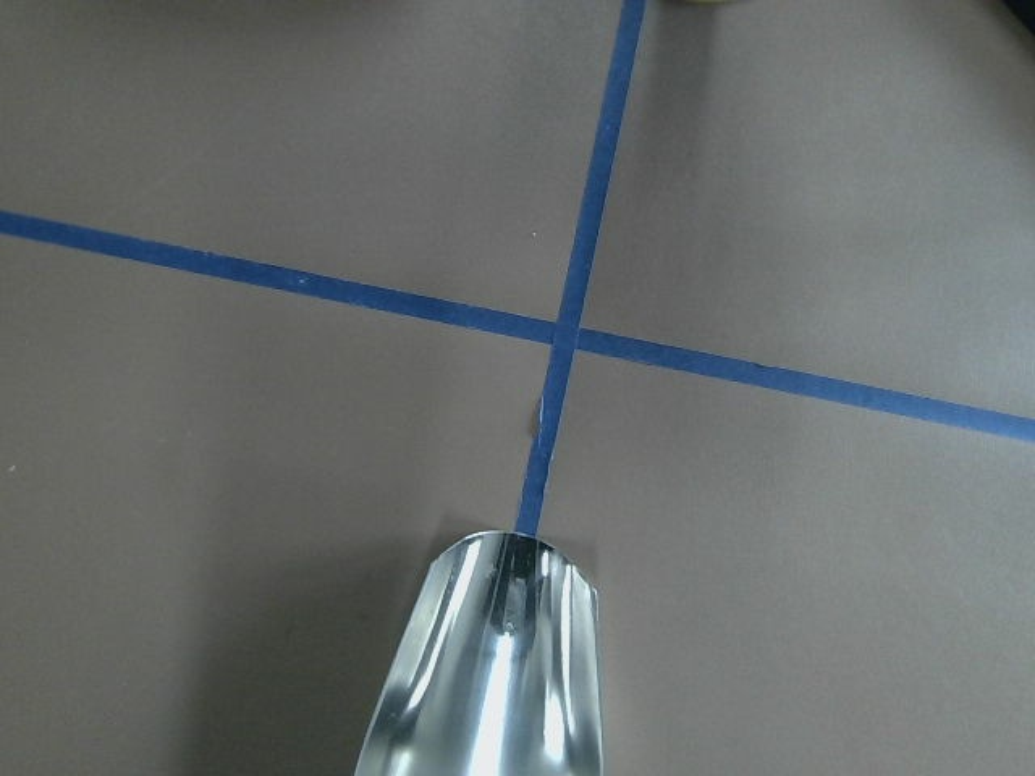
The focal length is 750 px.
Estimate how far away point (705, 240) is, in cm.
33.4
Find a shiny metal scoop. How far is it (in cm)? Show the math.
Position in the image: (490, 694)
Edges: (397, 653), (597, 653)
Size in pixels = 597 - 397 = 200 px
Actual size ≈ 8.5 cm
Depth = focal length × actual size / size in pixels = 750 × 8.5 / 200 = 31.9 cm
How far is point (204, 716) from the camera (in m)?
0.325
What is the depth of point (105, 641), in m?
0.325
